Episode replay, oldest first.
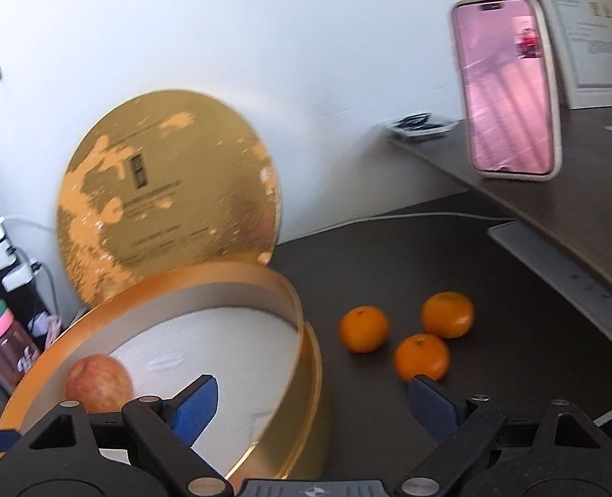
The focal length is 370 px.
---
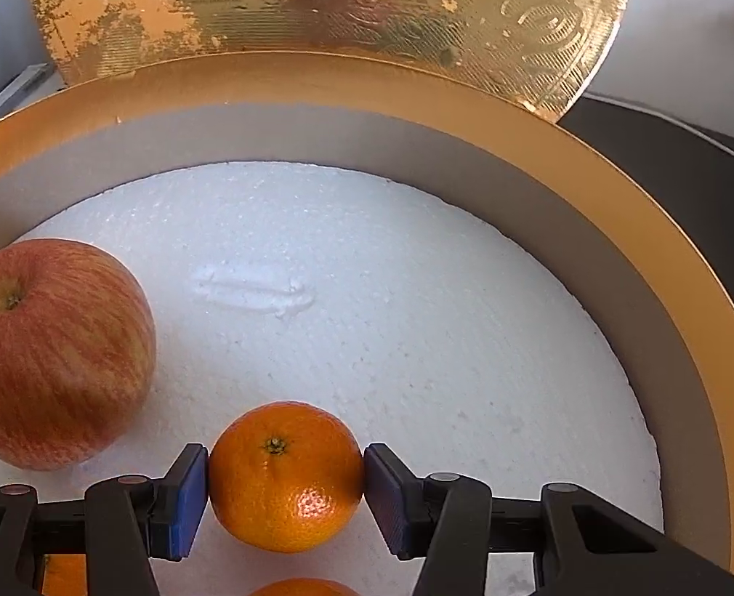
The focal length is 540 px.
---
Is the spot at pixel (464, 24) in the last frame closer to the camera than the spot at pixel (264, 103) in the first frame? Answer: yes
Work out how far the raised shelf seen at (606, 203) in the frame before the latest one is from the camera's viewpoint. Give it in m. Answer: 0.198
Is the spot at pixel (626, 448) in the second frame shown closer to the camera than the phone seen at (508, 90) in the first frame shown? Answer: yes
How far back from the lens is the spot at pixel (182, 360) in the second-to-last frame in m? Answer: 0.383
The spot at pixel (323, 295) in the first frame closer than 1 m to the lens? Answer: yes
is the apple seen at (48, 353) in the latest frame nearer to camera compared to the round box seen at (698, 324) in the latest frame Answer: yes
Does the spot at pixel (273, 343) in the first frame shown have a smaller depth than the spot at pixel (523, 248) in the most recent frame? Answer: no
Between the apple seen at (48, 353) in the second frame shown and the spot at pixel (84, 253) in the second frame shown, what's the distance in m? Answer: 0.039
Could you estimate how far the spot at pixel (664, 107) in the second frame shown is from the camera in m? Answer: 0.395
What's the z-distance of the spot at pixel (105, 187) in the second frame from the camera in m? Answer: 0.269
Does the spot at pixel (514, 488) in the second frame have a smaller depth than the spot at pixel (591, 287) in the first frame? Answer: yes
